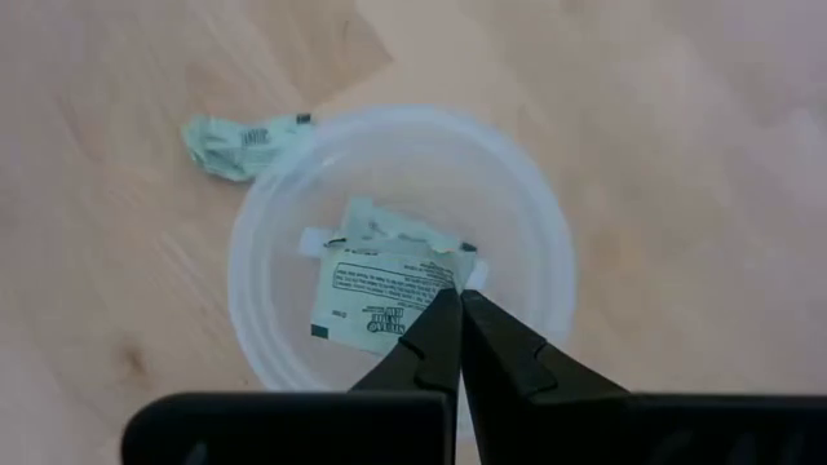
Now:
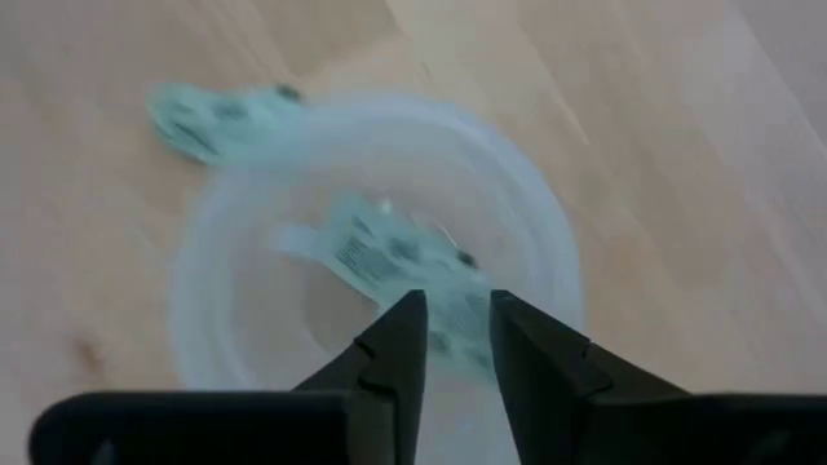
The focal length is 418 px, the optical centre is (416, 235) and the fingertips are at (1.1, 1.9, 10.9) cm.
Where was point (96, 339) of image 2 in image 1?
[138, 345]
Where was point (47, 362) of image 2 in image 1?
[95, 369]
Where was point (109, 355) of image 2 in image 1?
[151, 359]
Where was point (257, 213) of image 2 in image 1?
[282, 222]
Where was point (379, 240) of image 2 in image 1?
[391, 238]
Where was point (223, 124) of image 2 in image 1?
[248, 147]
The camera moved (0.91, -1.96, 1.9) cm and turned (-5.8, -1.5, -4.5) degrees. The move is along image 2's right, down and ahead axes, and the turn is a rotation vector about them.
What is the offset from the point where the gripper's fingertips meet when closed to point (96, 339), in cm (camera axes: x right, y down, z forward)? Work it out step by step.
Same point in image 1: (138, 345)
Lens distortion: small
Without the rotation = (138, 345) rotated by (5.8, 1.5, 4.5) degrees = (153, 279)
Parallax in y = 279 - 339 = -60 px
Pixels from centre = 279 - 235 = 44 px
Depth = (focal length * move down - pixels from centre * move ahead) / parallax = (418 * (-1.96) - 44 * 1.9) / (-60) = (-819.28 - 83.6) / (-60) = -902.88 / (-60) = 15.0 cm
Right of the camera ~ -11.7 cm
Down from the camera ~ 3.8 cm
Offset = (right, down, depth) - fingertips = (-11.7, 3.8, 15.0) - (1.1, 1.9, 10.9) = (-12.8, 1.9, 4.1) cm
Between the fingers? no
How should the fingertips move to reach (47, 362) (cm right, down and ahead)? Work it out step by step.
Same point in image 1: (95, 369)
Lens distortion: small
Without the rotation = (95, 369) rotated by (5.8, 1.5, 4.5) degrees = (112, 298)
Parallax in x = 112 - 47 = 65 px
Pixels from centre = 112 - 416 = -304 px
Depth = (focal length * move right - pixels from centre * move ahead) / parallax = (418 * 0.91 - (-304) * 1.9) / 65 = (380.38 - (-577.6)) / 65 = 957.98 / 65 = 14.7 cm
Right of the camera ~ -13.2 cm
Down from the camera ~ 4.5 cm
Offset = (right, down, depth) - fingertips = (-13.2, 4.5, 14.7) - (1.1, 1.9, 10.9) = (-14.3, 2.6, 3.8) cm
Between the fingers? no
